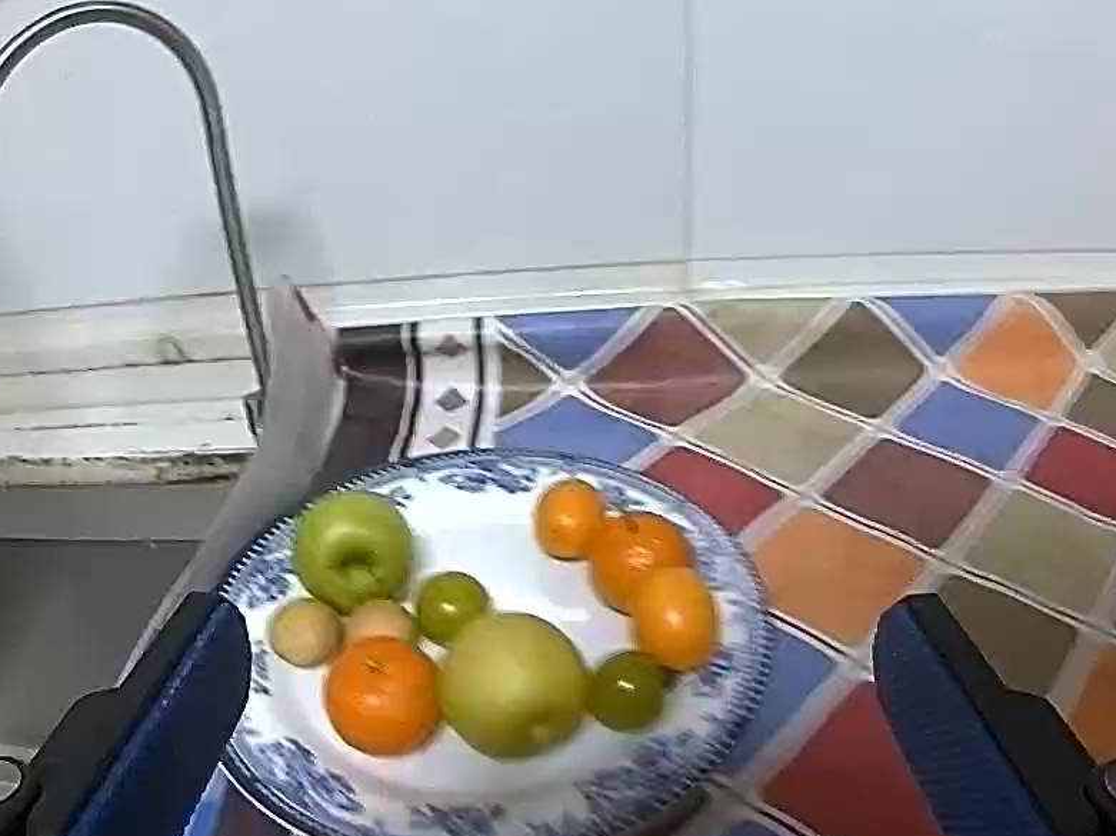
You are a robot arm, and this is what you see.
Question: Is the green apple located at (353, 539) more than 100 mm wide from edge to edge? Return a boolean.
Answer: false

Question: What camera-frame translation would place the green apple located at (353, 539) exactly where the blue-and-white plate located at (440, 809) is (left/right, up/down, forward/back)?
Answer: right 41 mm, down 75 mm and back 71 mm

